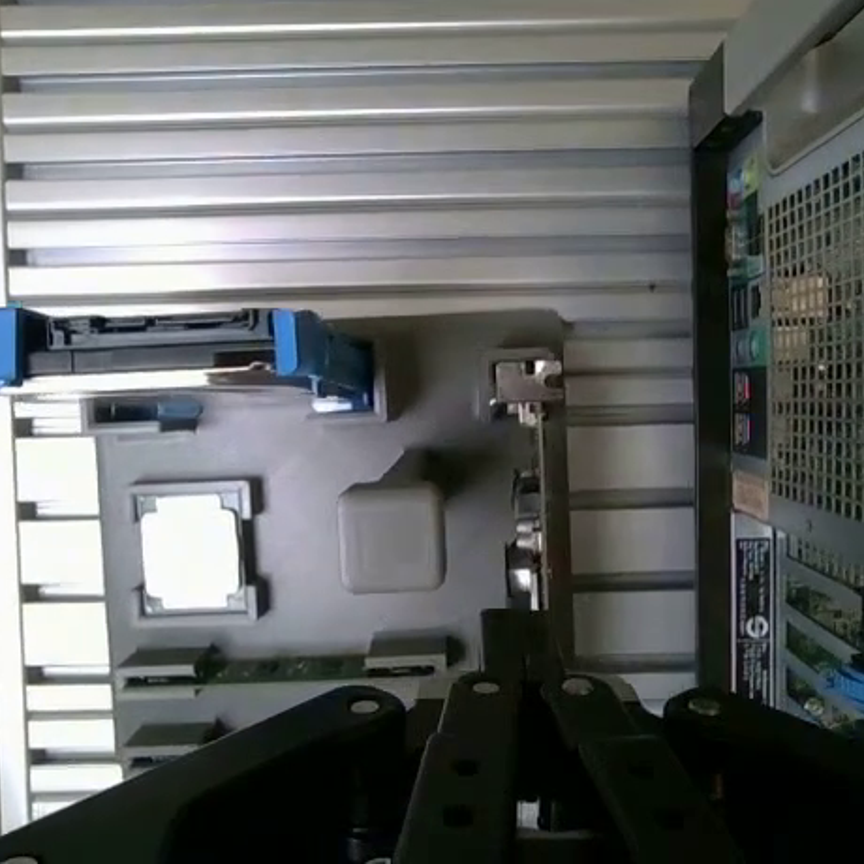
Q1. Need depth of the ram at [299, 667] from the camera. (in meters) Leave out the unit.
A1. 0.328

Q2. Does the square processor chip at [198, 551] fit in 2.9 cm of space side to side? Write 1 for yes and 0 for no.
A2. 0

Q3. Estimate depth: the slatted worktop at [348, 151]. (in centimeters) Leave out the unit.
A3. 34.6

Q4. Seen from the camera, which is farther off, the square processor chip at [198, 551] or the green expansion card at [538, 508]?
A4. square processor chip

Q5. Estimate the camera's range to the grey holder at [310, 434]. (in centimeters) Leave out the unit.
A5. 33.6

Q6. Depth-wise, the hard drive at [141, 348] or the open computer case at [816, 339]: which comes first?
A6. hard drive

